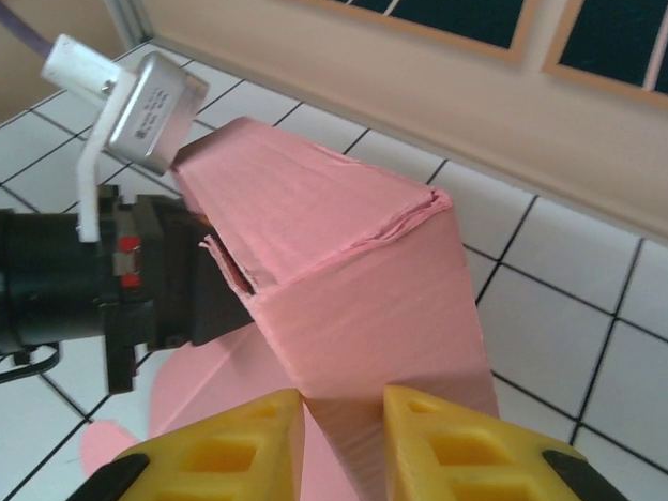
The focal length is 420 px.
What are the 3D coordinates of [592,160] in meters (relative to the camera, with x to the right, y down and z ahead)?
(0.248, -0.087, 0.404)

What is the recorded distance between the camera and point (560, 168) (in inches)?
16.86

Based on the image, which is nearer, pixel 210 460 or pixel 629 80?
pixel 210 460

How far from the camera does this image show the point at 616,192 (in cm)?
41.0

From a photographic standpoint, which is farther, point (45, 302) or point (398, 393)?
point (45, 302)

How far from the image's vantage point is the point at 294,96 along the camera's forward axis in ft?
1.789

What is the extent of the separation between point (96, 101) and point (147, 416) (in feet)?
0.785

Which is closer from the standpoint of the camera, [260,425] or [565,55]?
[260,425]

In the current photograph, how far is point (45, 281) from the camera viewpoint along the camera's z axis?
6.37 inches

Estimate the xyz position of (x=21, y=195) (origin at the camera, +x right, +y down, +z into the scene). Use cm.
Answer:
(-34.1, -6.0, 45.7)

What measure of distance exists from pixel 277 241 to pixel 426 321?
0.116 feet

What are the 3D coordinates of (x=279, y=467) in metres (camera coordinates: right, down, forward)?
(-0.008, 0.033, 0.063)

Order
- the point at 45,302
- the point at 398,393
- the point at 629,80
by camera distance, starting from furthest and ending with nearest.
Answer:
1. the point at 629,80
2. the point at 45,302
3. the point at 398,393

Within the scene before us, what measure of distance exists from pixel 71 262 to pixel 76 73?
0.245ft

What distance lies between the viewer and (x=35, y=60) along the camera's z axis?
23.21 inches

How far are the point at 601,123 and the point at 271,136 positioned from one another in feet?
1.160

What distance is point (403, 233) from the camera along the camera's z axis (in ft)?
0.262

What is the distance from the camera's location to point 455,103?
1.481ft

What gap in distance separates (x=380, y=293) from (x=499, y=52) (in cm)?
38.9

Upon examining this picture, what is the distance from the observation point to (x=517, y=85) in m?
0.400

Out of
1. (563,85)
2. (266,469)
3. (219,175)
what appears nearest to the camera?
(266,469)

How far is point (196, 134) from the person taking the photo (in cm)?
50.7

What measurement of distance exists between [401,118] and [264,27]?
0.216 metres
